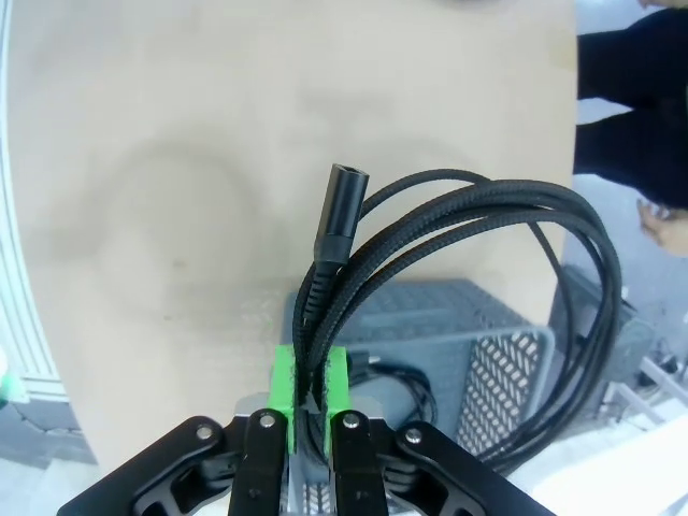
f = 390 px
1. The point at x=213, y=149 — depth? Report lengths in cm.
Estimated at 31.6 cm.
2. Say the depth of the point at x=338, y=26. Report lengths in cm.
It's about 29.2 cm away.
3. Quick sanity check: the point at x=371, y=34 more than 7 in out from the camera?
Yes.
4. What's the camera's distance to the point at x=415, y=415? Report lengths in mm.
Close to 439 mm.
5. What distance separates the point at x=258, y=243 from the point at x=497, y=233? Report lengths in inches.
Around 9.3 in, point to point.
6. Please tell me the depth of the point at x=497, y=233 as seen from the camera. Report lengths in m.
I'd say 0.377 m.
